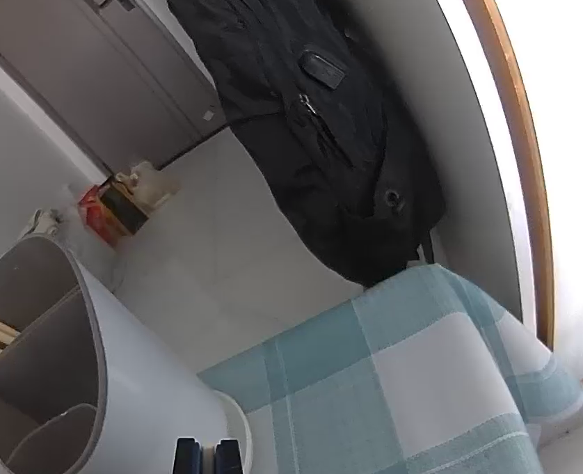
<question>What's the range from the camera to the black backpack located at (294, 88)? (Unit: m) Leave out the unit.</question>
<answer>0.345</answer>
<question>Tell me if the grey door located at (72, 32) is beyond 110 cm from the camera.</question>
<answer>Yes</answer>
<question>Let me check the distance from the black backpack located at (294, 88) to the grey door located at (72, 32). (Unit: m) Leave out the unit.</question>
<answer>2.235</answer>
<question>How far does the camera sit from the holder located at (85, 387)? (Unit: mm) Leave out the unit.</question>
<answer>201</answer>
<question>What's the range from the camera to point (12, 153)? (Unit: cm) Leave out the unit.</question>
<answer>177.4</answer>
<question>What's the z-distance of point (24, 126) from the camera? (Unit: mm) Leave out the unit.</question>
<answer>1985</answer>
